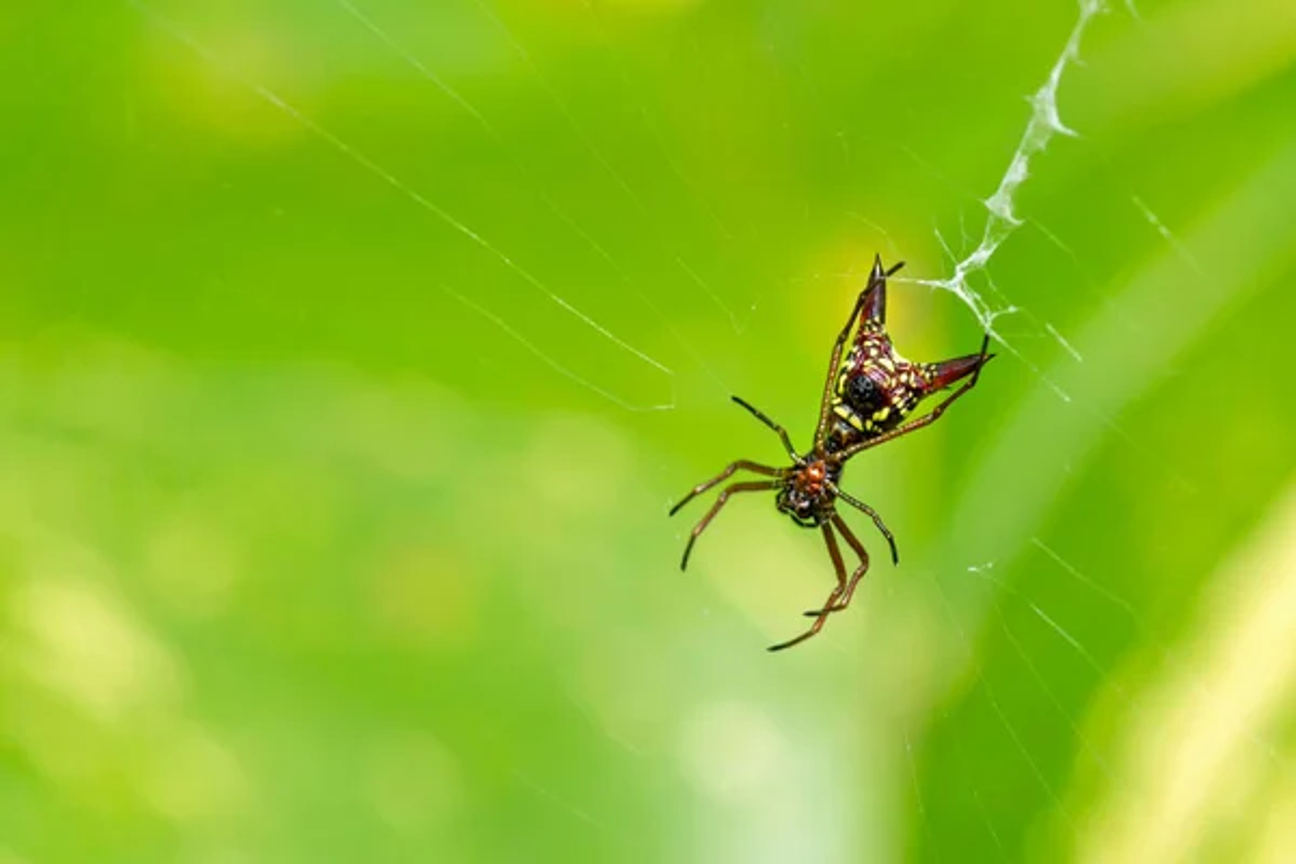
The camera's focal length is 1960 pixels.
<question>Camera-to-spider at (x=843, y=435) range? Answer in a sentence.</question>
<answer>From the viewpoint of this photo, the spider at (x=843, y=435) is 0.08 m away.</answer>
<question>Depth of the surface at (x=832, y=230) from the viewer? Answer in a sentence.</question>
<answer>Looking through the camera, the surface at (x=832, y=230) is about 0.08 m away.</answer>
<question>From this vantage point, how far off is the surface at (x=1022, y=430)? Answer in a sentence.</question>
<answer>The camera sees the surface at (x=1022, y=430) at a depth of 0.08 m.</answer>
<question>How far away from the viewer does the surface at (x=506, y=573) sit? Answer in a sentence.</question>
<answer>The surface at (x=506, y=573) appears at a camera distance of 0.08 m.</answer>
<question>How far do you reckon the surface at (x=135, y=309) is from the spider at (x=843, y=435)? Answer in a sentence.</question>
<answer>Going straight from the surface at (x=135, y=309) to the spider at (x=843, y=435) covers 0.03 m.</answer>
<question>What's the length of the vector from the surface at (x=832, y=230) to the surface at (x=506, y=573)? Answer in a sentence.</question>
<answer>A straight line from the surface at (x=832, y=230) to the surface at (x=506, y=573) would be 0.02 m long.</answer>
